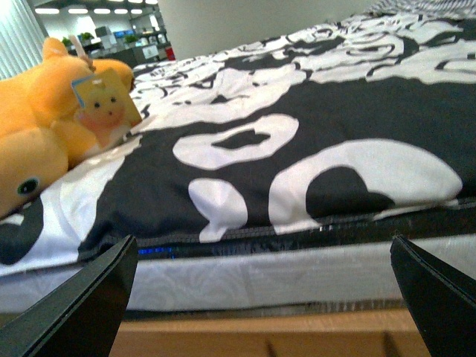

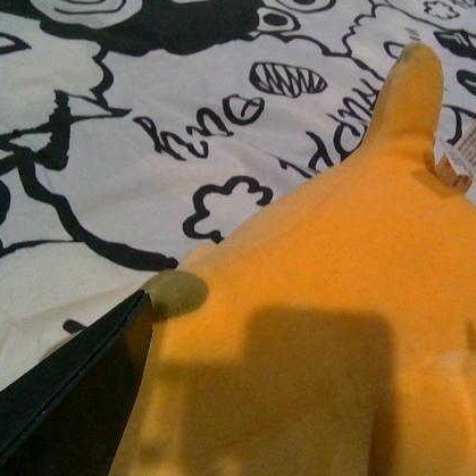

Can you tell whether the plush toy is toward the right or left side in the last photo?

Right

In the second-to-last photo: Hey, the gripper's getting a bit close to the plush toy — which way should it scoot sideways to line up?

Left

